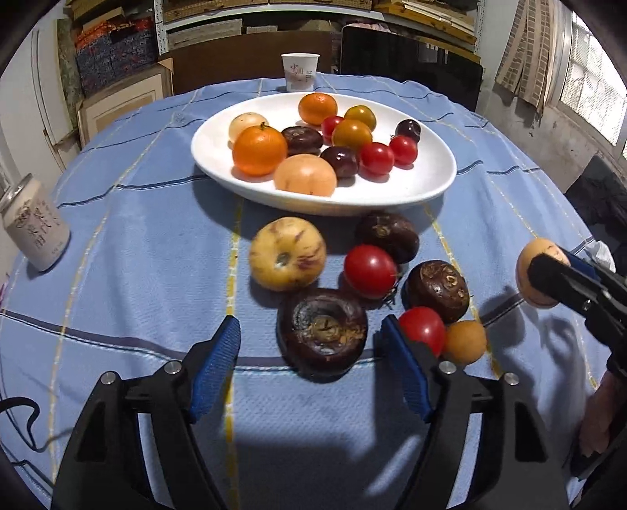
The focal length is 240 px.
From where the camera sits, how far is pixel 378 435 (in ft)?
0.301

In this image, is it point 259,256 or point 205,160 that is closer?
point 259,256

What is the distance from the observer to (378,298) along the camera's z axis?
0.128m

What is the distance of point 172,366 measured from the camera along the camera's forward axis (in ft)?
0.232

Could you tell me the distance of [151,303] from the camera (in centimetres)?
12.5

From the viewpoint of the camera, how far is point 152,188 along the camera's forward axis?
198mm

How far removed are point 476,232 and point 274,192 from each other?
17.5 centimetres

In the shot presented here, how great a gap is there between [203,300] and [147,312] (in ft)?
0.126

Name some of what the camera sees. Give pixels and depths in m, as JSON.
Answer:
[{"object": "dark round fruit", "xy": [322, 334], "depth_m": 0.102}]

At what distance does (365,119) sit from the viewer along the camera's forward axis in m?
0.230

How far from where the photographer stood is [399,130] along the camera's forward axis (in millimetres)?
229

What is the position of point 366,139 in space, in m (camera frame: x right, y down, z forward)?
(0.051, -0.107, 0.194)

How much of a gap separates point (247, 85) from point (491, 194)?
0.520 metres

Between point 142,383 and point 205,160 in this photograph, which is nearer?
point 142,383

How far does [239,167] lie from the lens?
0.176 m

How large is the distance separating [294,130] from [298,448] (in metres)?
0.242

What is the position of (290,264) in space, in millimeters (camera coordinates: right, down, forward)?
(-9, 3, 116)

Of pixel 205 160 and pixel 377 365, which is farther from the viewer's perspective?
pixel 205 160
